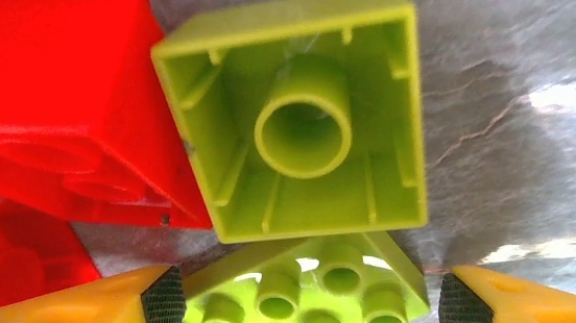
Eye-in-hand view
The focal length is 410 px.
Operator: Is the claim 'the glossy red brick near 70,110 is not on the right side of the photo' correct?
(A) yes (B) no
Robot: A
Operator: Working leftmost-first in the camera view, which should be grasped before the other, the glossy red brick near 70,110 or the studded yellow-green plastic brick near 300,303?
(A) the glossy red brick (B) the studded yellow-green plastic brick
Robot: A
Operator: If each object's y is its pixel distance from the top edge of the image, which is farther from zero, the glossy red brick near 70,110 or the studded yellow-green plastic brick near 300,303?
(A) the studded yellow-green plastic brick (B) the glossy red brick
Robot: A
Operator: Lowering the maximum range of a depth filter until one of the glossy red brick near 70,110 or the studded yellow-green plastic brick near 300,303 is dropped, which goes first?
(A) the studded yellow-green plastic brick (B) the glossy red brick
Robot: A
